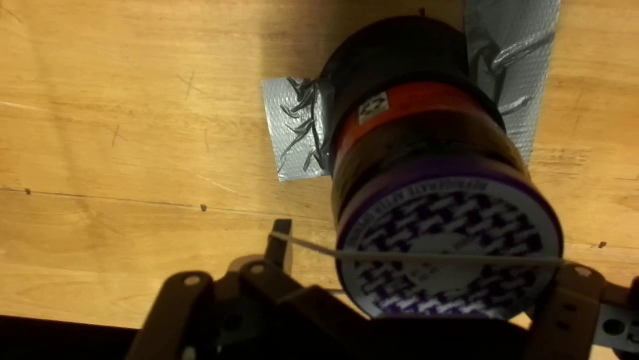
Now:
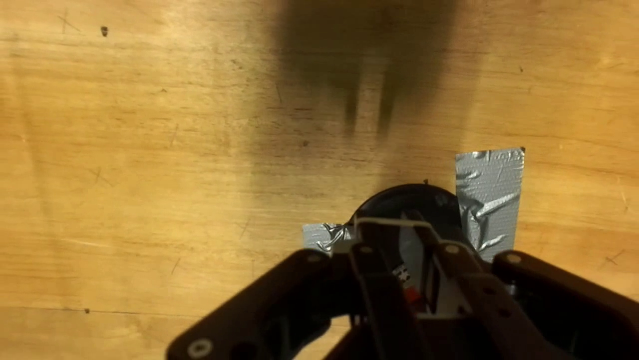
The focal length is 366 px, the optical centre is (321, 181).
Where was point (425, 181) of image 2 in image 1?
[421, 11]
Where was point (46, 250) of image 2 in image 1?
out of view
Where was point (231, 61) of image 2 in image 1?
out of view
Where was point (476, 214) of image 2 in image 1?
[490, 62]
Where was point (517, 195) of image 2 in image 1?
[550, 33]
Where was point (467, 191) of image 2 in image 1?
[479, 26]
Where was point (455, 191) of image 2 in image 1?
[462, 27]
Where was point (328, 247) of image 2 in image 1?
[295, 112]
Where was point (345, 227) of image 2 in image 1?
[316, 82]
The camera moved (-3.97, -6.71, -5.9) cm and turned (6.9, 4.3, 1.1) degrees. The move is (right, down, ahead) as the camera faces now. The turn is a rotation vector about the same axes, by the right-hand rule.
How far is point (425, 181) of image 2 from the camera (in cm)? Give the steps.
Match in image 1: (421, 11)
Lens distortion: small
Without the rotation = (421, 11) rotated by (-6.9, -4.3, -1.1) degrees = (385, 63)
Parallax in y = 63 - 181 = -118 px
Pixels from centre = 63 - 181 = -118 px
Depth = (focal length × move down - pixels from centre × move ahead) / parallax = (366 × (-6.71) - (-118) × (-5.9)) / (-118) = (-2455.86 - 696.2) / (-118) = -3152.06 / (-118) = 26.7 cm
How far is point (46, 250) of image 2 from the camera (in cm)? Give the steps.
Match in image 1: out of view, so can't triangulate
Depth by eye ≈ 29.1 cm
